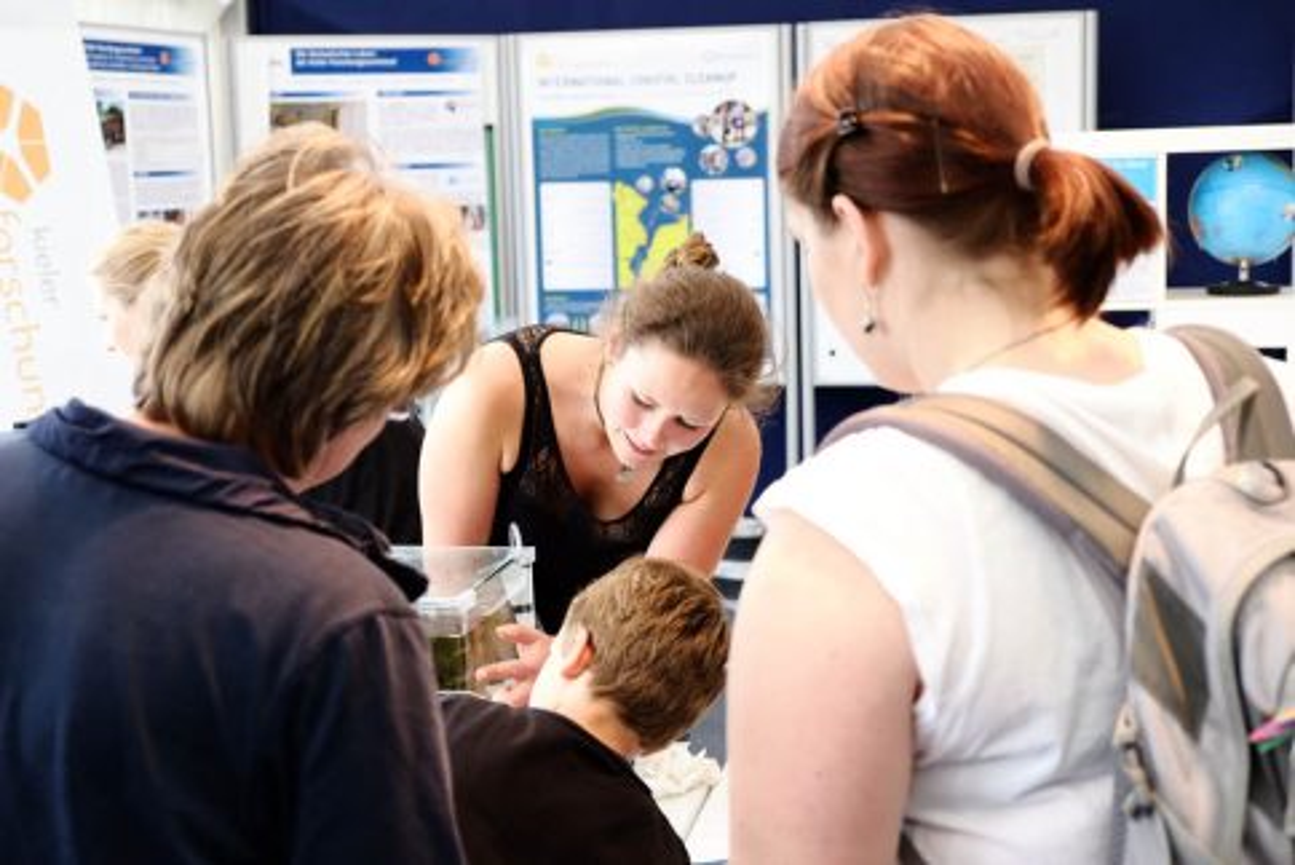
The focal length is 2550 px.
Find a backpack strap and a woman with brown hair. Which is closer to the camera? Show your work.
Backpack strap: pixel (1023, 469), depth ≈ 229.5 cm
Woman with brown hair: pixel (603, 435), depth ≈ 371.3 cm
Depths: 229.5 < 371.3
Closer: backpack strap
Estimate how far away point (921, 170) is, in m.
2.344
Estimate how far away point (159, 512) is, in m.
2.286
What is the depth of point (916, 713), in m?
2.311
